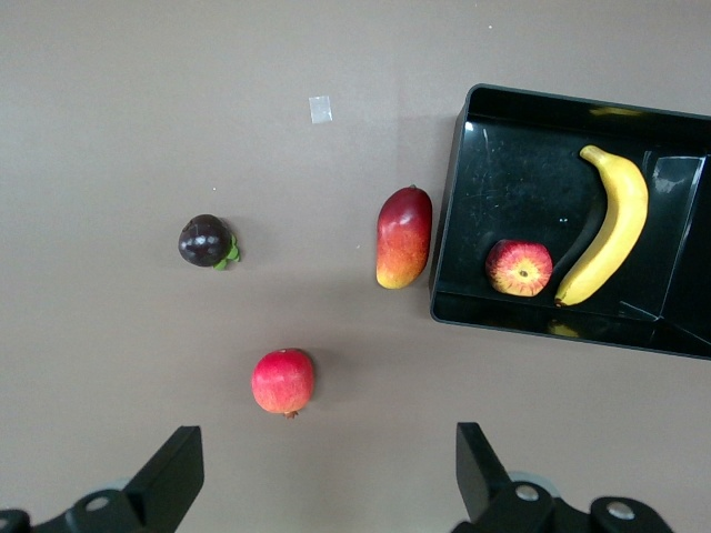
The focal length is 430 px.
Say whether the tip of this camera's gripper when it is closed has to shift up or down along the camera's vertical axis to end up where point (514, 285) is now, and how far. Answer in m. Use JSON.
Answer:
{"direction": "up", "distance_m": 0.046}

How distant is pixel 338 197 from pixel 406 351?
22.0 cm

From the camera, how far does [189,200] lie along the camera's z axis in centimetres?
54.0

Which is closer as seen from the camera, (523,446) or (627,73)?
(627,73)

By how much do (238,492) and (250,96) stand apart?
0.545m

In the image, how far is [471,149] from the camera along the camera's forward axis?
0.518 metres

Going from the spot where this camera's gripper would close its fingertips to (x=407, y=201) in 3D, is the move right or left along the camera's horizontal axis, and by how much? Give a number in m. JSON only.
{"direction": "right", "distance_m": 0.065}

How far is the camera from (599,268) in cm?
50.8

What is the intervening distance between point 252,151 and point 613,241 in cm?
44.4

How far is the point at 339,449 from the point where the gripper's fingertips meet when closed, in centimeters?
47.8

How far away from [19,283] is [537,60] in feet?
2.345

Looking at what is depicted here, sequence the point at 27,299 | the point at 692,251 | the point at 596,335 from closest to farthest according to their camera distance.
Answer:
the point at 596,335, the point at 692,251, the point at 27,299

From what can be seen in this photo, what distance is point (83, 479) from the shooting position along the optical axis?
62.7 centimetres

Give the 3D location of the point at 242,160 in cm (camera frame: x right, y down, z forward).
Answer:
(-14.3, -13.6, 52.8)

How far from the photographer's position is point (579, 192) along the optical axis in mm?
526

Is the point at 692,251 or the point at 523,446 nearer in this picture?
the point at 692,251

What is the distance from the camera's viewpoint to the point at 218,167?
53.1 centimetres

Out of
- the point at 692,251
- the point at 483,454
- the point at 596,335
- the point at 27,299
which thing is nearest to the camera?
the point at 483,454

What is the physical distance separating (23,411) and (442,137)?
2.254 ft

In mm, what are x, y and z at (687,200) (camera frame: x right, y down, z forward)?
(403, -87, 524)

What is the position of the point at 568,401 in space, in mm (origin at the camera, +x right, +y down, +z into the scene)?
(284, 176, 580)

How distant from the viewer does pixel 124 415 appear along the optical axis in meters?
0.604

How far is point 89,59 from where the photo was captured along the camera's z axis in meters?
0.511

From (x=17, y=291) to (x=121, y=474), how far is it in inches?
11.69

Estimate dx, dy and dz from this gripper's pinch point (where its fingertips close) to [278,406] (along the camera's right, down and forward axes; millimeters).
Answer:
(-88, 104, 361)

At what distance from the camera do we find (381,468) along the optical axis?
1.992 feet

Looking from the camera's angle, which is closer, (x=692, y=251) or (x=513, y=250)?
(x=513, y=250)
